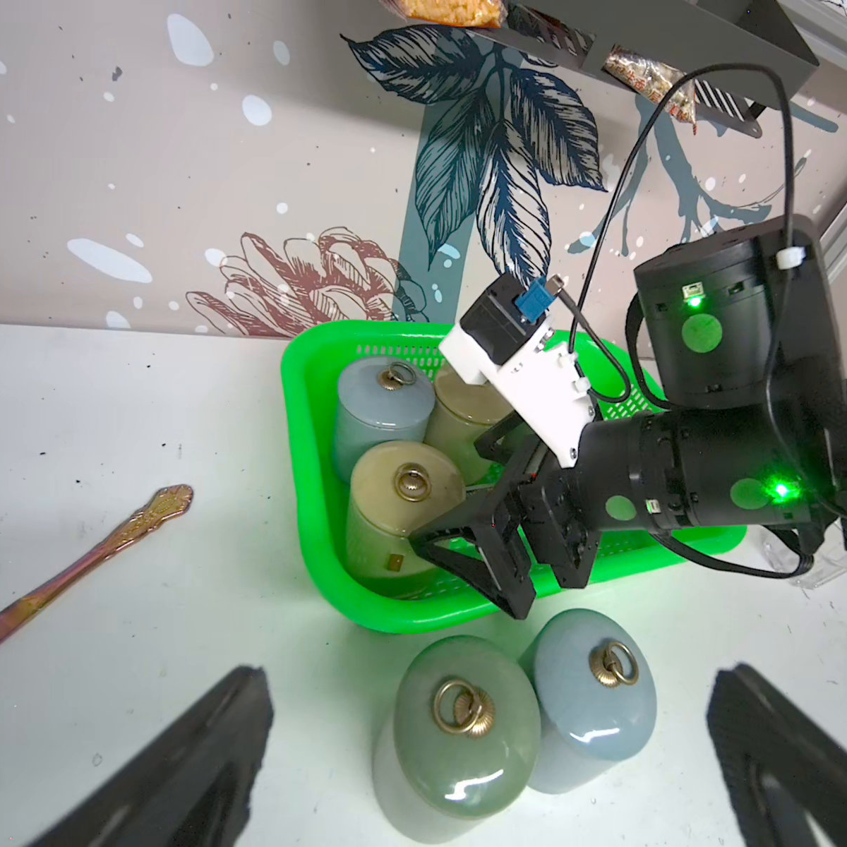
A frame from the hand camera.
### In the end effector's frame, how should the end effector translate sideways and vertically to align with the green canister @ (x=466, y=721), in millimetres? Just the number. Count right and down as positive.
(-13, 145)

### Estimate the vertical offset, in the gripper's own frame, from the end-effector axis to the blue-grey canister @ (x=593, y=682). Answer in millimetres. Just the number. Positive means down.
165

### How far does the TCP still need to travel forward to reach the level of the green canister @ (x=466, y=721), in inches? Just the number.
3.3

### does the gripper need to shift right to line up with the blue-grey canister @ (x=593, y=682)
yep

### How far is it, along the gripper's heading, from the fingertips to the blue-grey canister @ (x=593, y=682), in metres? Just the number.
0.116

